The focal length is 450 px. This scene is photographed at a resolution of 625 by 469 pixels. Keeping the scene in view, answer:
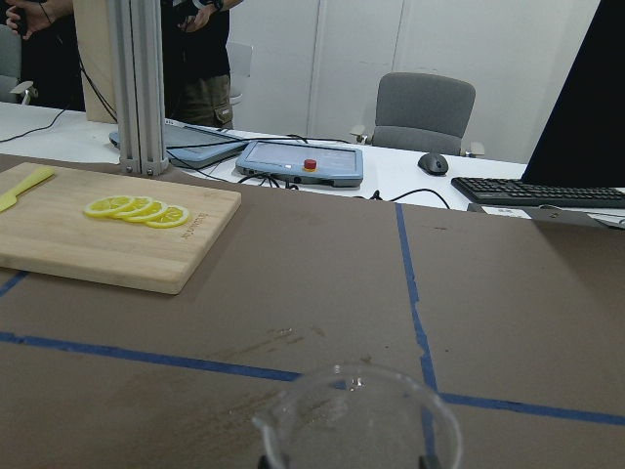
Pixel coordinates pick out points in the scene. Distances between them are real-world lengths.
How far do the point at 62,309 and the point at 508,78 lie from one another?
2.544m

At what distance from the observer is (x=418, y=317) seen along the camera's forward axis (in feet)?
1.481

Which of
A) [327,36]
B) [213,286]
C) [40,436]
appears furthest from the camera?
[327,36]

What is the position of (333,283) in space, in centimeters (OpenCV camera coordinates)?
(2.1, 5.5, 48.9)

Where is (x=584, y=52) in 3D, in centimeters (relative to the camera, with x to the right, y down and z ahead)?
(37.9, -25.3, 63.0)

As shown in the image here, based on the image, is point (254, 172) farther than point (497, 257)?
Yes

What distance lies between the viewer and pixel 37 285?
1.418 ft

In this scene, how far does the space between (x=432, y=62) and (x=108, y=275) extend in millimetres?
2333

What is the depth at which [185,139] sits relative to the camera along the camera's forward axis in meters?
1.142

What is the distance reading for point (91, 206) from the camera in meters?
0.546

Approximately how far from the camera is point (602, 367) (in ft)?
1.342

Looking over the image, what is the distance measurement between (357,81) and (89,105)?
60.66 inches

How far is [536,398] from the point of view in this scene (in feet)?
1.206

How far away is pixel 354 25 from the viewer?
234.4 centimetres

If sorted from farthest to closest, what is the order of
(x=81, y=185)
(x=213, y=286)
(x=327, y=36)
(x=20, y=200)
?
(x=327, y=36) > (x=81, y=185) > (x=20, y=200) > (x=213, y=286)

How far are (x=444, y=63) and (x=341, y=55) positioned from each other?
553 millimetres

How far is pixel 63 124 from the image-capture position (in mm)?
1265

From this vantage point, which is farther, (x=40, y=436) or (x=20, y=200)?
(x=20, y=200)

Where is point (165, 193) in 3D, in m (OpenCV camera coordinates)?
(-0.200, -0.053, 0.610)

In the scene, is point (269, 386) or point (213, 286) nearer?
point (269, 386)

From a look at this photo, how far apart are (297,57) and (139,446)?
240.0 cm

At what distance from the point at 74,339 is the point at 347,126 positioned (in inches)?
92.87

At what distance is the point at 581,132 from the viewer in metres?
0.706
